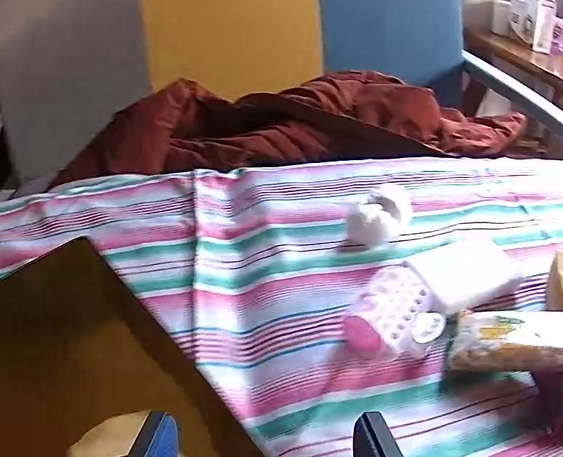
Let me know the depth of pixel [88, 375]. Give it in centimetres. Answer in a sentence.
Looking through the camera, pixel [88, 375] is about 27.1 centimetres away.
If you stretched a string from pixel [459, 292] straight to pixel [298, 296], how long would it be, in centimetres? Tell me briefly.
Straight-line distance, pixel [459, 292] to pixel [298, 296]: 12.3 centimetres.
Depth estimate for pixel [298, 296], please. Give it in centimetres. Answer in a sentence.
The camera is separated from pixel [298, 296] by 32.6 centimetres.
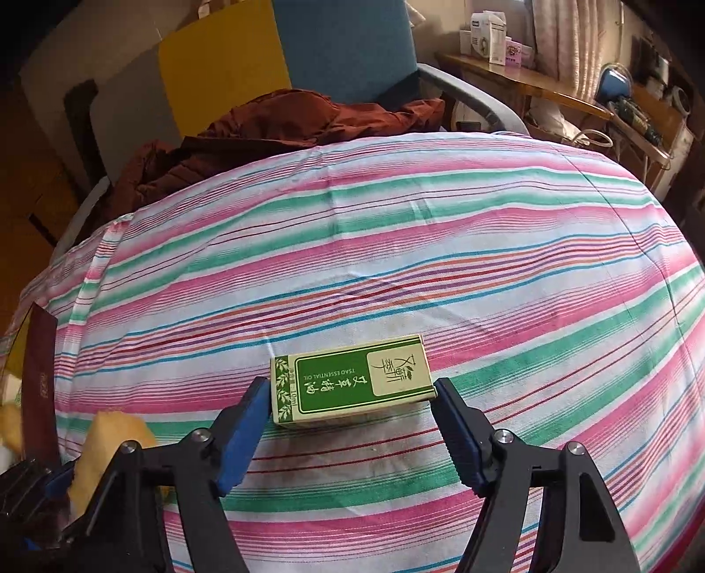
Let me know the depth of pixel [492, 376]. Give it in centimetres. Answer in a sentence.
Looking through the camera, pixel [492, 376] is about 13.5 centimetres away.
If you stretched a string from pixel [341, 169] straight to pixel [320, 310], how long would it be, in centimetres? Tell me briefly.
Straight-line distance, pixel [341, 169] to pixel [320, 310]: 16.0 centimetres.
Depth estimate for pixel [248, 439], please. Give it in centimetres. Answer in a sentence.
The camera is separated from pixel [248, 439] by 8.6 centimetres.
